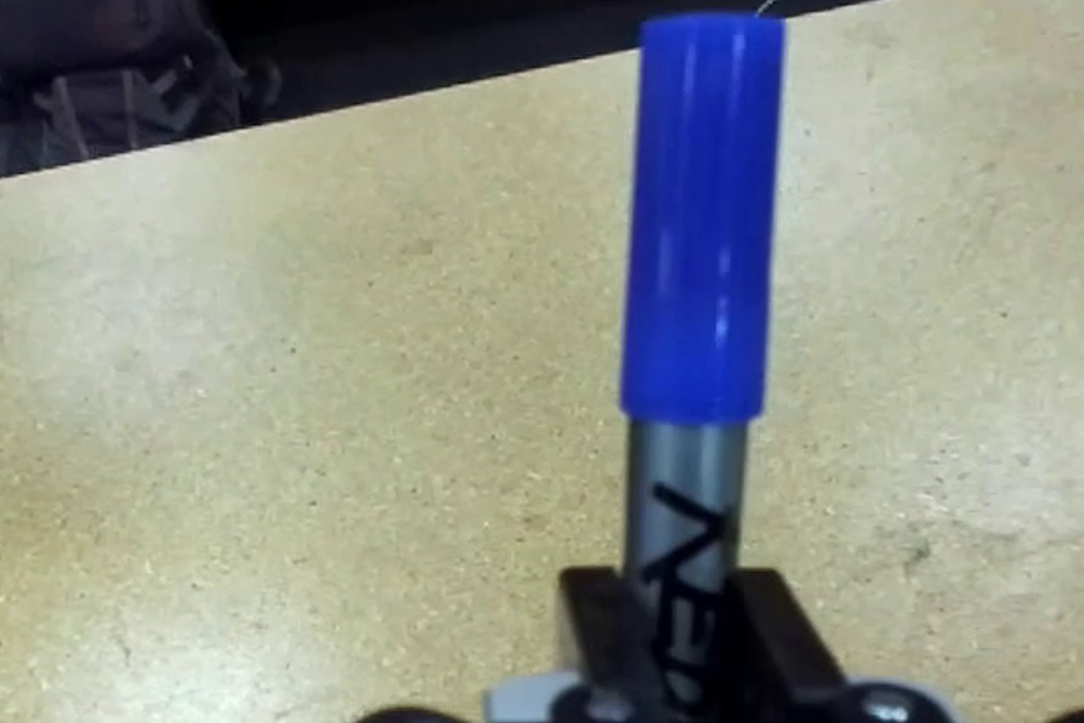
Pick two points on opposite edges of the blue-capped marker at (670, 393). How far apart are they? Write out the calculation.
Actual span ≈ 1.8 cm
Edge pixels: (620, 391), (761, 399)
Span in pixels = √((761 − 620)² + (399 − 391)²) = 141 px
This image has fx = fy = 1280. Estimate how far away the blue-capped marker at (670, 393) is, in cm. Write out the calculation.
Depth = focal length × actual span / span in pixels = 1280 × 1.8 / 141 = 16.3 cm
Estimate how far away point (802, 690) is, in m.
0.135
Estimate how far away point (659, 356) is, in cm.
16.2
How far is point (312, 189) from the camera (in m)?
0.553
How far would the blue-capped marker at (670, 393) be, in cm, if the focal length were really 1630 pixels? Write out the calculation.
Depth = focal length × actual span / span in pixels = 1630 × 1.8 / 141 = 20.8 cm
